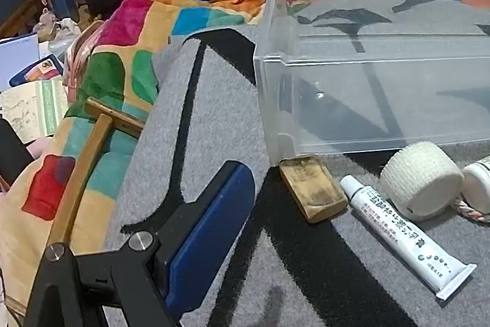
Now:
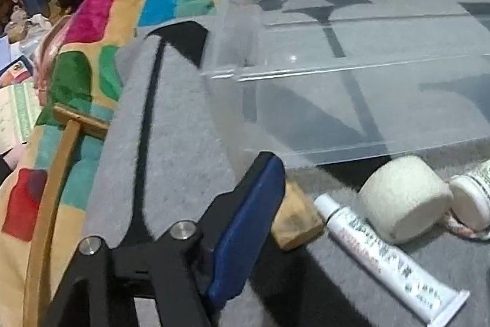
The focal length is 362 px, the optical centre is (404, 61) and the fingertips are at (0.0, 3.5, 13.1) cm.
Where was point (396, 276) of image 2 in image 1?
[410, 247]
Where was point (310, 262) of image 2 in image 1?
[334, 234]
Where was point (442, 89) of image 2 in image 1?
[457, 97]
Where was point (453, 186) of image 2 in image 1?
[465, 171]
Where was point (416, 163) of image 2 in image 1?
[432, 147]
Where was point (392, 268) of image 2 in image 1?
[407, 239]
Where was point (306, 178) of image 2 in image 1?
[333, 164]
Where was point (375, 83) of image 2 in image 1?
[397, 88]
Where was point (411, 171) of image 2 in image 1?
[428, 152]
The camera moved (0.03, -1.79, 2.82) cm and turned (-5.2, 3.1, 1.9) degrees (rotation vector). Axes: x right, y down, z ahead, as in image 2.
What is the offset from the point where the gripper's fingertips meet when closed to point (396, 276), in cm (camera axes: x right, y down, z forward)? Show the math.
Same point in image 1: (410, 247)
Lens distortion: too large to triangulate
Depth ~ 13.4 cm
Right of the camera ~ -0.4 cm
Down from the camera ~ 9.1 cm
From the fingertips = (right, down, depth) - fingertips = (-0.4, 9.1, 13.4) - (0.0, 3.5, 13.1) = (-0.4, 5.6, 0.3) cm
Between the fingers? no
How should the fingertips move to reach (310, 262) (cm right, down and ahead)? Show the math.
Same point in image 1: (334, 234)
Lens distortion: too large to triangulate
Depth ~ 14.4 cm
Right of the camera ~ -4.3 cm
Down from the camera ~ 9.2 cm
From the fingertips = (right, down, depth) - fingertips = (-4.3, 9.2, 14.4) - (0.0, 3.5, 13.1) = (-4.3, 5.7, 1.3) cm
Between the fingers? no
